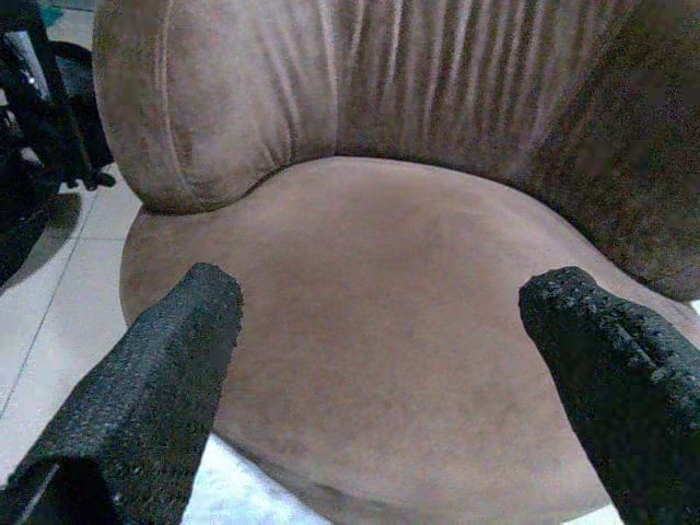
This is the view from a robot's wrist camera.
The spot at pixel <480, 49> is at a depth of 64.3 cm.
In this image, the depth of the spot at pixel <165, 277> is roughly 51.0 cm.
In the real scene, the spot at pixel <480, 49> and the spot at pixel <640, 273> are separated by 39.1 cm, point to point.
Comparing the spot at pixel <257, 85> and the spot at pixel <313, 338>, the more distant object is the spot at pixel <257, 85>.
